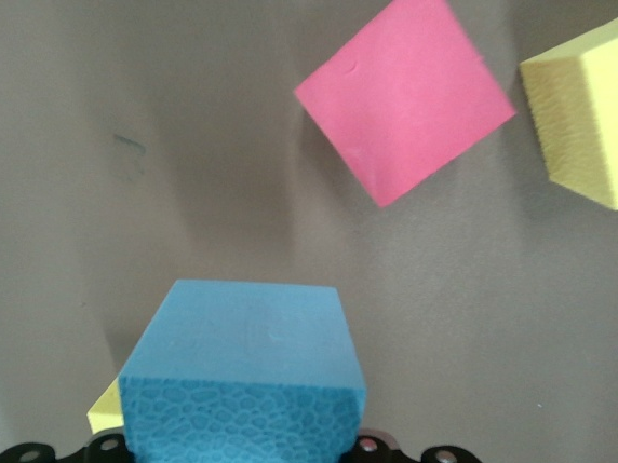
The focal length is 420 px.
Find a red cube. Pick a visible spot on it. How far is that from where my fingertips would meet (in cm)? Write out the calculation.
Where the fingertips would meet: pixel (249, 421), depth ≈ 16.4 cm
Red cube: pixel (405, 97), depth ≈ 15.5 cm
Ahead = object depth - fingertip depth = 15.5 - 16.4 = -0.9 cm
Right of the fingertips ≈ 5.9 cm
Down from the fingertips ≈ -12.4 cm
Total distance = √(ahead² + right² + down²) = √((-0.9)² + 5.9² + (-12.4)²) = 13.8 cm
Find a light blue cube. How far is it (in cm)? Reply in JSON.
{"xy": [245, 378], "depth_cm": 10.0}
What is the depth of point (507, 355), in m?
0.253
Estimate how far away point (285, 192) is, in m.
0.237
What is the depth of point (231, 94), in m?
0.221
